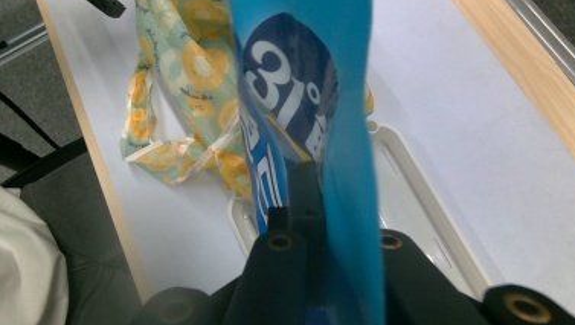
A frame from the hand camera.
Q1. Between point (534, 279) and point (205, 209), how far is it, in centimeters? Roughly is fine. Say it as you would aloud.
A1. Thirty-seven centimetres.

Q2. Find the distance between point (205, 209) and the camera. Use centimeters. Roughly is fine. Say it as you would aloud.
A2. Forty centimetres.

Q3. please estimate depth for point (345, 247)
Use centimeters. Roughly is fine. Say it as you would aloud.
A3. Seven centimetres.

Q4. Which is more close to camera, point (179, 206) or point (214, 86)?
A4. Point (214, 86).

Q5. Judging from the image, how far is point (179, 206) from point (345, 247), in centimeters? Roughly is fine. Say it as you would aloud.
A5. Thirty-six centimetres.

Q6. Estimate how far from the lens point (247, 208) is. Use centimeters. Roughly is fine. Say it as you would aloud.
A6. Thirty-nine centimetres.

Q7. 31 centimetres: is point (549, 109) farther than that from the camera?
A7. Yes.

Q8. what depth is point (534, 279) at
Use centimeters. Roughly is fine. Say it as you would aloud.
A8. Thirty-five centimetres.

